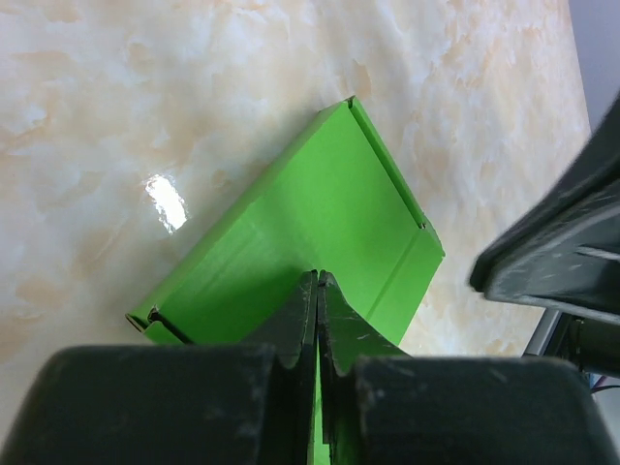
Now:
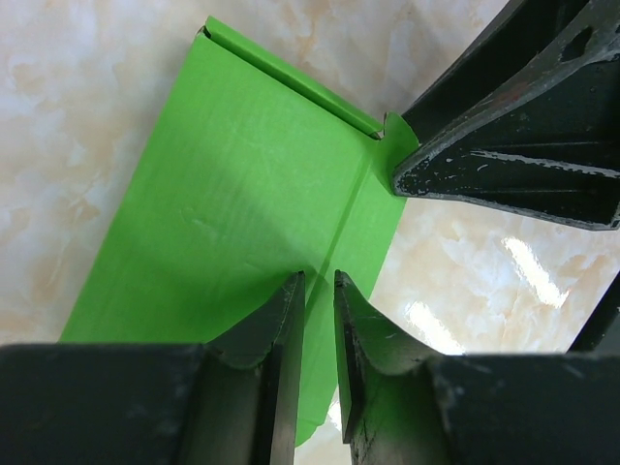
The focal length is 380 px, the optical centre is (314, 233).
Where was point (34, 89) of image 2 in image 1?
[143, 68]
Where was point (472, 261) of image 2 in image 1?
[434, 326]
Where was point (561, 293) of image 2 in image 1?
hidden
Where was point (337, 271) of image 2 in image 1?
moved
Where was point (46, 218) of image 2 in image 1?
[113, 189]
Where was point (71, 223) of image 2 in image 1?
[135, 201]
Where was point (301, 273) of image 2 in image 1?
moved
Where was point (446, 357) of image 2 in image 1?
on the gripper
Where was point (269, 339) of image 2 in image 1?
on the gripper
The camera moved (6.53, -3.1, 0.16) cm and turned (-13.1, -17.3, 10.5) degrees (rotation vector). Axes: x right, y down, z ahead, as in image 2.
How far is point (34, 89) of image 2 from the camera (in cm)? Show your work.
In image 1: (143, 68)
Lens distortion: small
With the camera's turn undone = (143, 68) rotated by (13.1, 17.3, -10.5) degrees = (221, 2)
Disparity in x = 221 − 34 = 187 px
Pixels from centre = 221 − 314 = -93 px
Depth = (focal length × move right − pixels from centre × move ahead) ÷ disparity = (380 × 6.53 − (-93) × 0.16) ÷ 187 = (2481.4 − (-14.88)) ÷ 187 = 2496.28 ÷ 187 = 13.3 cm
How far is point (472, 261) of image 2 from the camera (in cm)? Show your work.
In image 1: (434, 326)
Lens distortion: small
With the camera's turn undone = (434, 326) rotated by (13.1, 17.3, -10.5) degrees = (583, 207)
Disparity in x = 583 − 472 = 111 px
Pixels from centre = 583 − 314 = 269 px
Depth = (focal length × move right − pixels from centre × move ahead) ÷ disparity = (380 × 6.53 − 269 × 0.16) ÷ 111 = (2481.4 − 43.04) ÷ 111 = 2438.36 ÷ 111 = 22.0 cm
